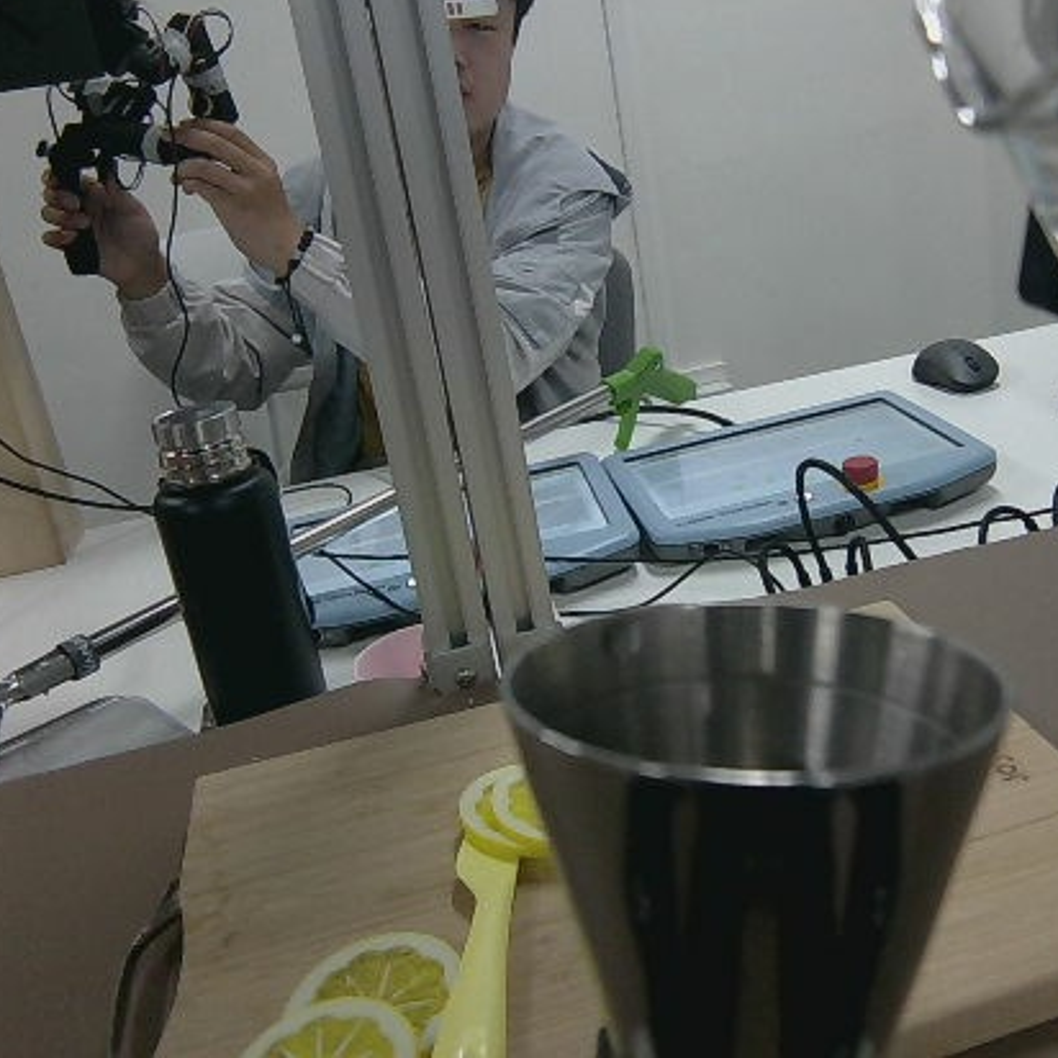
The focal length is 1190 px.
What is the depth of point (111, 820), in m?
0.524
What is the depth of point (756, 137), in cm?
249.7
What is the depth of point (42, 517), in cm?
110.7
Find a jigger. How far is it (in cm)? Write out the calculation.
Location: (756, 776)
Opposite edges: (550, 832), (964, 832)
Span in the image = 964 - 550 = 414 px
Real span ~ 4.4 cm
Depth = focal length * real span / span in the image = 1190 * 4.4 / 414 = 12.6 cm
